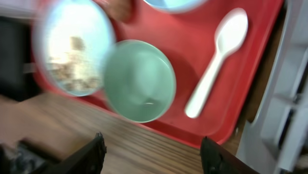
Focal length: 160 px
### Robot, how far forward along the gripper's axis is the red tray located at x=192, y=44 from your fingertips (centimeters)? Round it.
17 centimeters

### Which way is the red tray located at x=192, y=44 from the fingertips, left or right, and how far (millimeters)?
right 59 millimeters

